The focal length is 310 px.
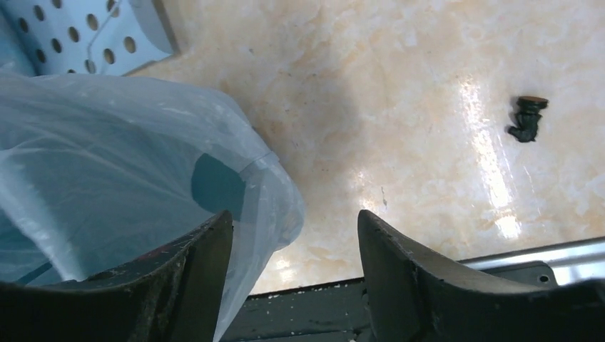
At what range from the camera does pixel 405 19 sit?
1.010ft

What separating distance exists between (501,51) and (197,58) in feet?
1.10

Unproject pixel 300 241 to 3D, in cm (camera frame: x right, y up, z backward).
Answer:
(-0.3, -8.8, -39.6)

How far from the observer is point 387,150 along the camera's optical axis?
1.115 ft

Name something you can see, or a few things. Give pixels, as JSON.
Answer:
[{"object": "bag", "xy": [107, 171]}]

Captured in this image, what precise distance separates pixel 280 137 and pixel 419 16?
0.640 ft

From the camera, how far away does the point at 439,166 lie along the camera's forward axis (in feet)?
1.07

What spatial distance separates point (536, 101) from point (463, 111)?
0.06 meters

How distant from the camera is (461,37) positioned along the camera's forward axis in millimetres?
296

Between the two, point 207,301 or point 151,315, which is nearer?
point 151,315

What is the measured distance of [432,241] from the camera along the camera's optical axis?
345 mm

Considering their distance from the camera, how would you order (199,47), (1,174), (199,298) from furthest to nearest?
(199,47), (1,174), (199,298)

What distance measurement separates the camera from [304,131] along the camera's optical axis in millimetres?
365

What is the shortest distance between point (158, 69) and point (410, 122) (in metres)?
0.33

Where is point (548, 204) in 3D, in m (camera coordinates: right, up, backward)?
(0.243, -0.031, -0.302)

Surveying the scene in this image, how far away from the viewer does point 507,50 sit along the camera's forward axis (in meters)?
0.29

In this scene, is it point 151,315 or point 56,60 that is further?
point 56,60

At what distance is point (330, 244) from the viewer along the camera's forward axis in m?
0.38
